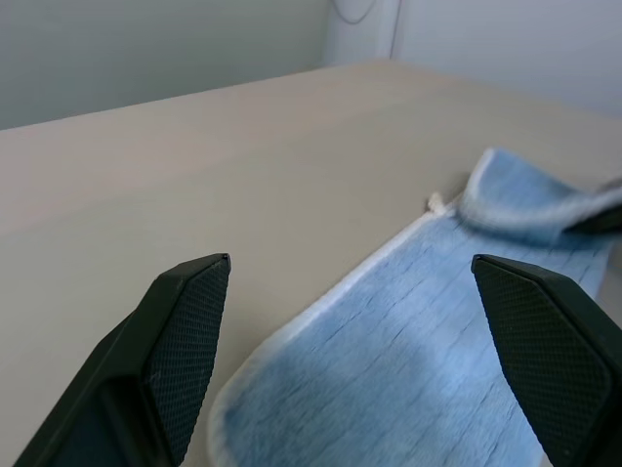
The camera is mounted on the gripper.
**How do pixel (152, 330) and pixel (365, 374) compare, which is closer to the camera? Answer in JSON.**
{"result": "pixel (152, 330)"}

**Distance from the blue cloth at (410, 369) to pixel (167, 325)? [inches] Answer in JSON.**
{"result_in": 5.6}

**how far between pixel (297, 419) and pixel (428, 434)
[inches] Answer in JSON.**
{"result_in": 2.1}

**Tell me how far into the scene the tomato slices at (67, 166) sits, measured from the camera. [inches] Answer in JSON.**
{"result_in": null}

